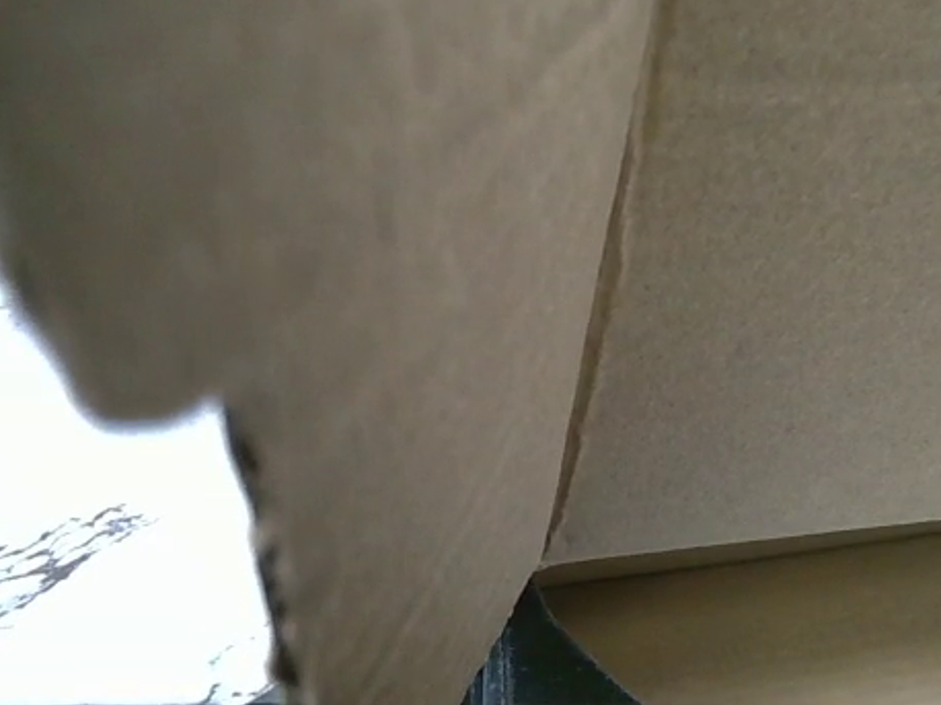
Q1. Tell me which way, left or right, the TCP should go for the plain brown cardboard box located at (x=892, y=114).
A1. right

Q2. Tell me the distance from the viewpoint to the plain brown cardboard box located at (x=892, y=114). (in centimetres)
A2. 7.5 centimeters

